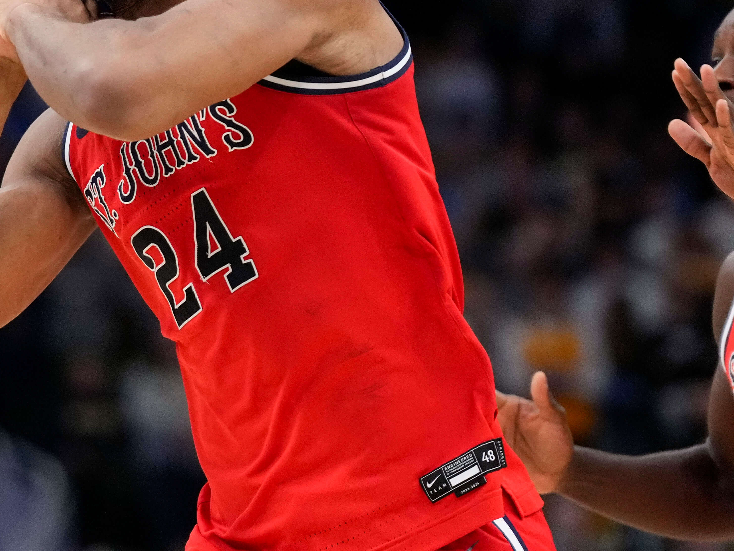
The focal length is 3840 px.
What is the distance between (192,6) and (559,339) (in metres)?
18.5

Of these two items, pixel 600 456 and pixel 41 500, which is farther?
pixel 41 500

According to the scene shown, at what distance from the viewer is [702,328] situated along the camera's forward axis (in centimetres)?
2487

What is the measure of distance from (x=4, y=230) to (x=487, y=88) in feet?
70.6

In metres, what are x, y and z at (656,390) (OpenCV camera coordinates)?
(1.82, 0.72, 24.09)

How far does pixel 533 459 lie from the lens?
890 centimetres

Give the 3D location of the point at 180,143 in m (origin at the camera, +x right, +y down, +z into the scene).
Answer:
(-0.36, -0.25, 7.30)

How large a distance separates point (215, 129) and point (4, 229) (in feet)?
2.73

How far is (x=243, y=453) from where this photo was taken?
732cm

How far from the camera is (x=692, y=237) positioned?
26.0 meters

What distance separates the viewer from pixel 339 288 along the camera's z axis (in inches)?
281

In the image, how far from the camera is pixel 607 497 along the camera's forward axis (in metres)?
9.05

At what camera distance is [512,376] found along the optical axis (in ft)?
80.9

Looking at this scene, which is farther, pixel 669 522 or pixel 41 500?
pixel 41 500

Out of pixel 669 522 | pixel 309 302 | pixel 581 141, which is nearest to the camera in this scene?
pixel 309 302

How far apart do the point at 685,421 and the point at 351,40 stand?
53.3 feet

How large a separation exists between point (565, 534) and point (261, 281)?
51.2 ft

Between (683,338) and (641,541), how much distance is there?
2546 millimetres

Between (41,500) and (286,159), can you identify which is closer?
(286,159)

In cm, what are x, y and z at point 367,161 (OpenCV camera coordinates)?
(0, -22, 724)

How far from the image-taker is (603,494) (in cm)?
904

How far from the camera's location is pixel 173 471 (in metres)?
24.3

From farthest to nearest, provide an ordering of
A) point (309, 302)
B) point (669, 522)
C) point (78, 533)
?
point (78, 533)
point (669, 522)
point (309, 302)
